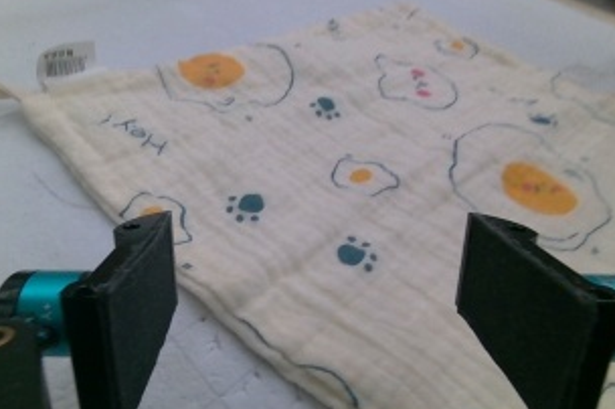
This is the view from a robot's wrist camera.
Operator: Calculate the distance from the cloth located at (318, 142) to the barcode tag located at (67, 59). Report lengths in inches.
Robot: ~5.4 in
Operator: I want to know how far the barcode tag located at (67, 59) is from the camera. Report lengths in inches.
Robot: ~8.9 in
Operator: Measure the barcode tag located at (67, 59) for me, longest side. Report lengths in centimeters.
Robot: ~3.2 cm
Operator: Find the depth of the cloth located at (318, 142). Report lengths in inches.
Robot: ~8.6 in
